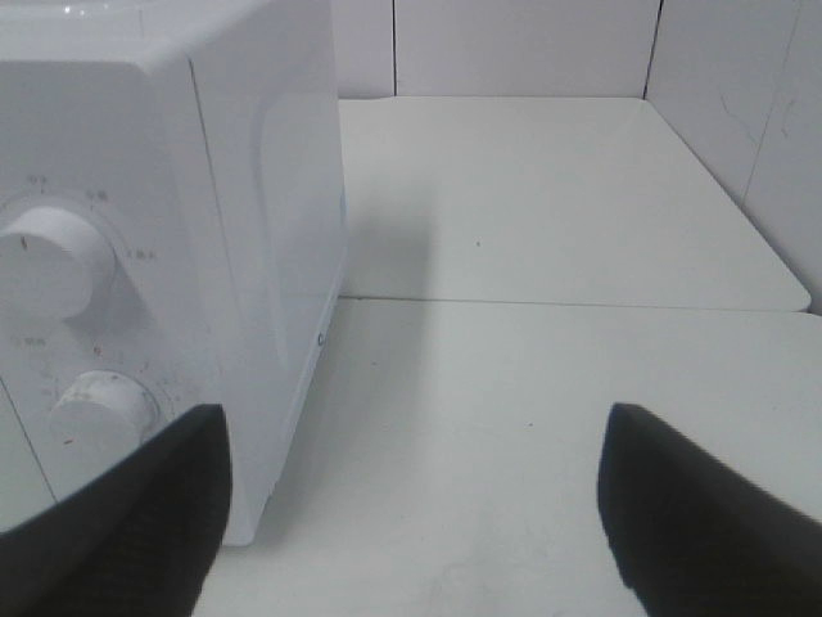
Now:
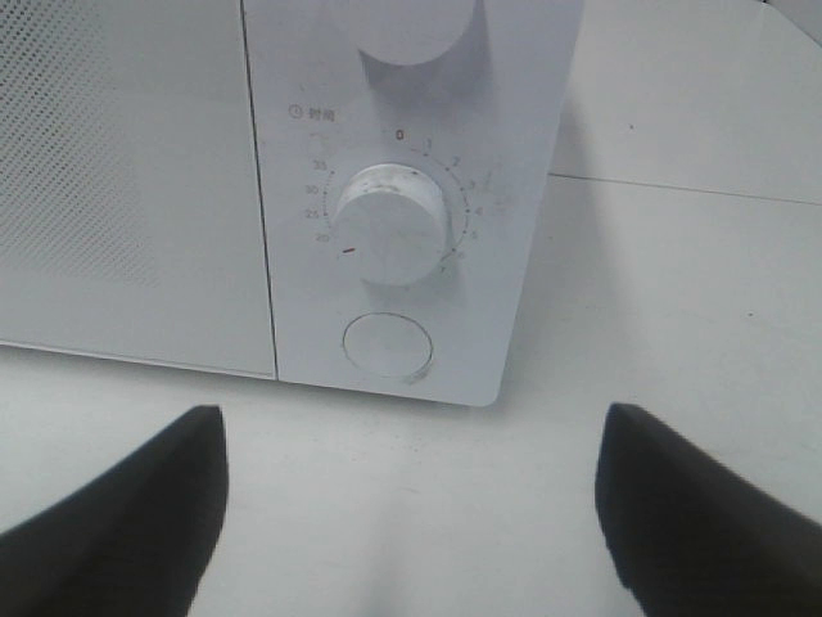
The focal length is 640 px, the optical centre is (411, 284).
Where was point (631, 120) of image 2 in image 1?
[482, 235]
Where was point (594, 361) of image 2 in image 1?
[376, 485]
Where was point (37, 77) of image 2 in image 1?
out of view
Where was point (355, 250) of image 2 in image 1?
[72, 441]
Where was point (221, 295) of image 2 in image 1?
[5, 473]
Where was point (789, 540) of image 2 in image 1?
on the gripper
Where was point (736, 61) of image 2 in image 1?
[599, 162]
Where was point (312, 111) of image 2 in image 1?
[28, 340]
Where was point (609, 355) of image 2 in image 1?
[392, 477]
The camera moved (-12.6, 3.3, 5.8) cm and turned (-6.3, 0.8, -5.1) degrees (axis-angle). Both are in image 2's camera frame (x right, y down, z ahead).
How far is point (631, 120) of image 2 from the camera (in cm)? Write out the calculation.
In image 1: (482, 235)
Lens distortion: small
With the camera's turn undone = (482, 235) rotated by (6.3, -0.8, 5.1) degrees = (481, 170)
Disparity in x = 481 - 631 = -150 px
Pixels from centre = 481 - 411 = 70 px
Depth = (focal length * move right - pixels from centre * move ahead) / disparity = (640 * (-12.6) - 70 * 5.8) / (-150) = (-8064 - 406) / (-150) = -8470 / (-150) = 56.5 cm
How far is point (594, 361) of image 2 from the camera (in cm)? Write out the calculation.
In image 1: (376, 485)
Lens distortion: small
With the camera's turn undone = (376, 485) rotated by (6.3, -0.8, 5.1) degrees = (354, 406)
Disparity in x = 354 - 594 = -240 px
Pixels from centre = 354 - 411 = -57 px
Depth = (focal length * move right - pixels from centre * move ahead) / disparity = (640 * (-12.6) - (-57) * 5.8) / (-240) = (-8064 - (-330.6)) / (-240) = -7733.4 / (-240) = 32.2 cm
